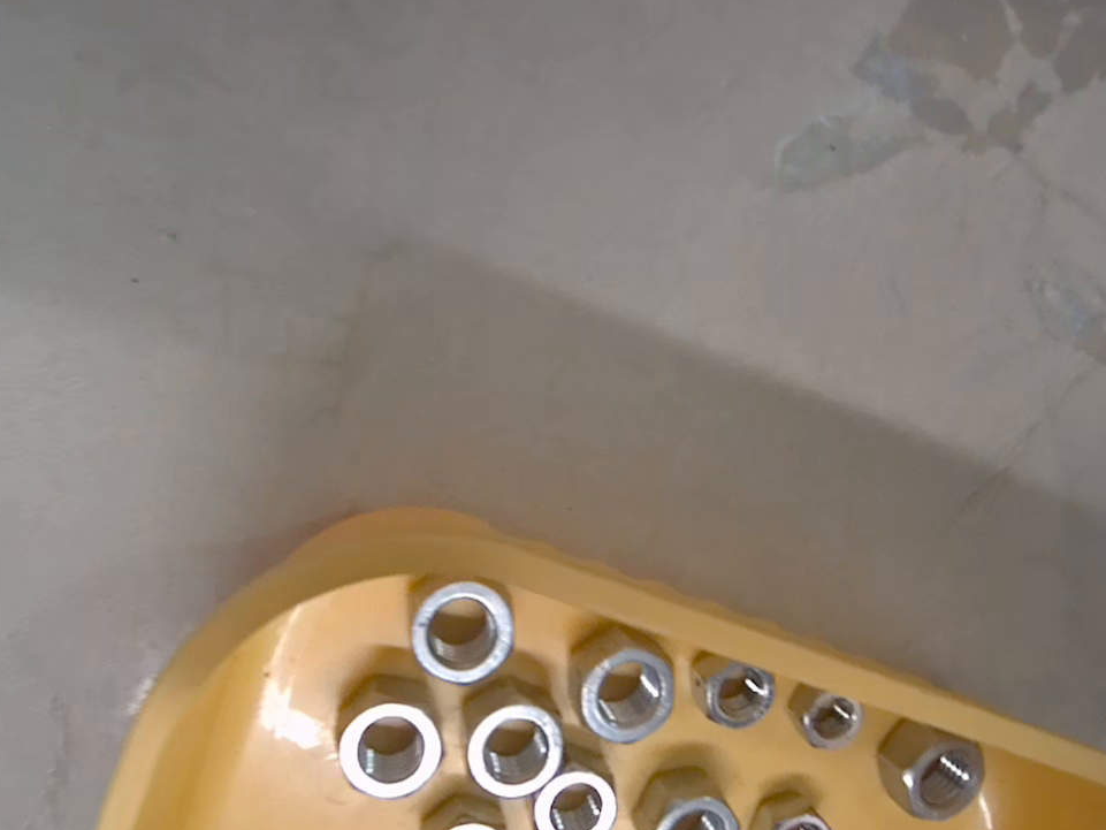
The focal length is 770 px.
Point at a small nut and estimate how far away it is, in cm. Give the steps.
Pixel: (931, 762)
Opposite edges: (878, 755), (979, 792)
Span in pixels = √((979 − 878)² + (792 − 755)²) = 108 px
Actual span ≈ 2.9 cm
Distance from the camera = focal length × actual span ÷ span in pixels = 770 × 2.9 ÷ 108 = 20.7 cm
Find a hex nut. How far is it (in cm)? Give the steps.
Pixel: (517, 743)
Opposite edges: (512, 679), (517, 798)
Span in pixels = √((517 − 512)² + (798 − 679)²) = 119 px
Actual span ≈ 2.8 cm
Distance from the camera = focal length × actual span ÷ span in pixels = 770 × 2.8 ÷ 119 = 18.1 cm
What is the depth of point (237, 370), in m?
0.168
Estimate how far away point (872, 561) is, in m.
0.204
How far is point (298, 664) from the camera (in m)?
0.184
